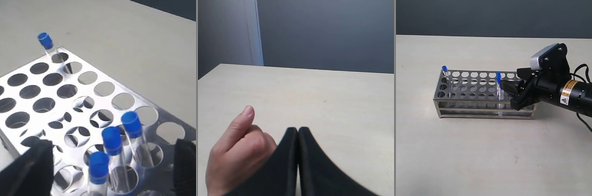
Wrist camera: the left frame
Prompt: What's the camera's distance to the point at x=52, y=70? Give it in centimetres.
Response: 28.7 centimetres.

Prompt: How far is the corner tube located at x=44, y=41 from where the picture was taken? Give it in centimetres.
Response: 27.4 centimetres.

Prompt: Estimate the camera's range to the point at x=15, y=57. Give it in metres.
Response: 0.483 metres.

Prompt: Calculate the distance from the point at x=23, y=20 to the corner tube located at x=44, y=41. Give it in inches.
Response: 14.6 inches.

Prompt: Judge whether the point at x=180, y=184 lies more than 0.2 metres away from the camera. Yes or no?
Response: No.

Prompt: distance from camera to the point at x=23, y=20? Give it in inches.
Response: 23.8 inches.

